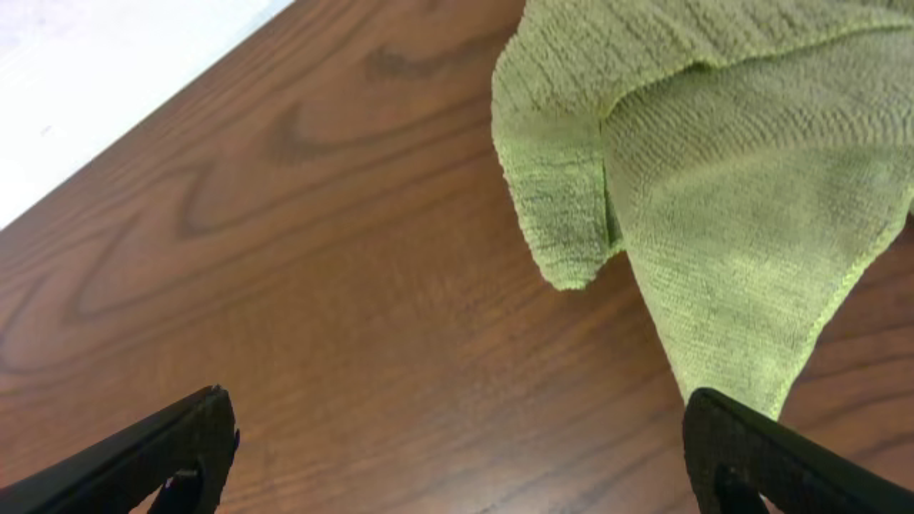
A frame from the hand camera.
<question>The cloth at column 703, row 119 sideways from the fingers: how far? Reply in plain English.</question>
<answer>Seen from the wrist camera, the cloth is offset from the fingertips by 3.0 inches right.</answer>
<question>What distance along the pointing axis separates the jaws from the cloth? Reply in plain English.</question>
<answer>The fingertips would draw level with the cloth after a forward move of 3.0 inches.</answer>
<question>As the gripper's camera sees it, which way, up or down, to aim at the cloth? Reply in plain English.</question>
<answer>To be aimed dead at the cloth, I should move in my camera view up.</answer>
